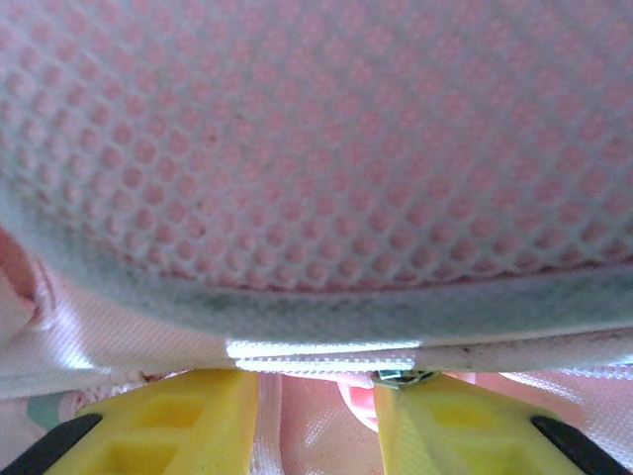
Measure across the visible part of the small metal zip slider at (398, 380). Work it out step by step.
Real size: about 1.2 cm
Edges: (373, 380), (431, 380)
Size in the image = 431 - 373 = 58 px
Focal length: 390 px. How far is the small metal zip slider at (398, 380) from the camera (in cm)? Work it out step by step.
Depth = focal length * real size / size in the image = 390 * 1.2 / 58 = 8.1 cm
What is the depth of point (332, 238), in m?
0.054
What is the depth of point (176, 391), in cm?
7.3
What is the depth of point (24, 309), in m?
0.070
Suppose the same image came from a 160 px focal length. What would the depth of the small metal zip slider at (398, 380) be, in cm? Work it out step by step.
Depth = focal length * real size / size in the image = 160 * 1.2 / 58 = 3.3 cm
